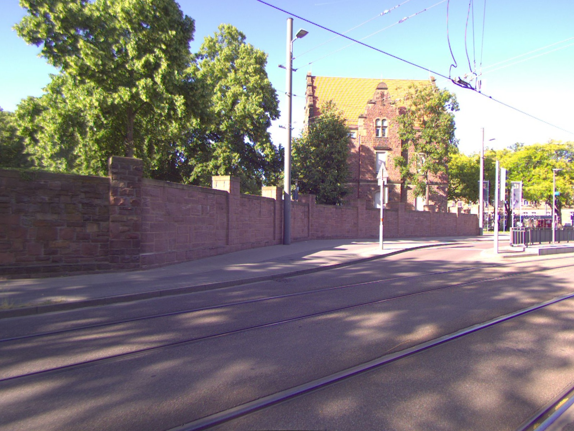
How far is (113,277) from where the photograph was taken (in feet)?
25.7

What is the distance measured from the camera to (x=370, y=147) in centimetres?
4338

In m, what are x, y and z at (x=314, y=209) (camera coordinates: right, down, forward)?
(1.66, -0.36, 21.72)

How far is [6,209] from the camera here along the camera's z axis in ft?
25.4

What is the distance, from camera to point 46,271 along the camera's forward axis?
8.07m

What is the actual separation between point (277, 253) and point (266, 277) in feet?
12.8

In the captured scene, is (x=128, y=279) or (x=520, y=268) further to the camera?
(x=520, y=268)

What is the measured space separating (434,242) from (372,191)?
72.2 feet

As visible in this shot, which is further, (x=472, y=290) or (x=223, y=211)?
(x=223, y=211)

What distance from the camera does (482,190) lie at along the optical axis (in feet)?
141

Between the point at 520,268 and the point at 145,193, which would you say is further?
the point at 520,268

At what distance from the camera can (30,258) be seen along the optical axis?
798 centimetres

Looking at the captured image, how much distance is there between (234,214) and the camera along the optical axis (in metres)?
13.3

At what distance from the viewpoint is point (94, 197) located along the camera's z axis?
28.5 feet

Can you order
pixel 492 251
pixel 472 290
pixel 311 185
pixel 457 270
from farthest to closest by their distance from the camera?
pixel 311 185
pixel 492 251
pixel 457 270
pixel 472 290

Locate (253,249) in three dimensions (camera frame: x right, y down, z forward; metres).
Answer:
(-1.25, 1.23, 13.28)

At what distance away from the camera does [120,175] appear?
885cm

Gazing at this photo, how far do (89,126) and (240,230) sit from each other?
7787 mm

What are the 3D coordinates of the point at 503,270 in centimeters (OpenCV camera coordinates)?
(663, 162, 1075)

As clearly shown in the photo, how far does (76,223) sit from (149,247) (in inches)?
70.6

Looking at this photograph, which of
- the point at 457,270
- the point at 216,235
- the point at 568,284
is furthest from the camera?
the point at 216,235

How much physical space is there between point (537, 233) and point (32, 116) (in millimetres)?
28909

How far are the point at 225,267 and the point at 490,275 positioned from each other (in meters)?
7.27
